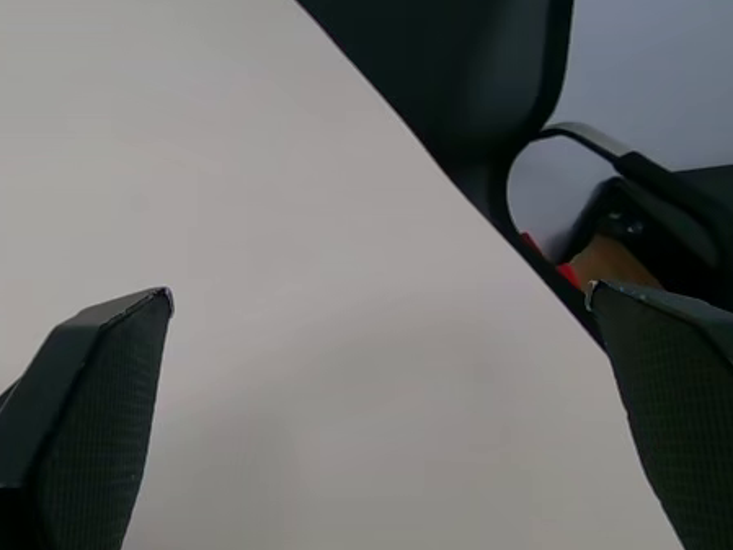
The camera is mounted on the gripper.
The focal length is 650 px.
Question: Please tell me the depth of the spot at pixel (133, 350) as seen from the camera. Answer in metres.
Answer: 0.084

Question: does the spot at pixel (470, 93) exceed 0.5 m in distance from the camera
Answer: Yes

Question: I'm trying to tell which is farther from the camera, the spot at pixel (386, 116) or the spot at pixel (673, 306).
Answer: spot at pixel (386, 116)

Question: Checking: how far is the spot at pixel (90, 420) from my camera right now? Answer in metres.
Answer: 0.069

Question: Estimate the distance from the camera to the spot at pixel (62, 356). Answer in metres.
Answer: 0.071

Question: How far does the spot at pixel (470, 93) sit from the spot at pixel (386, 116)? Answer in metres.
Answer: 0.510

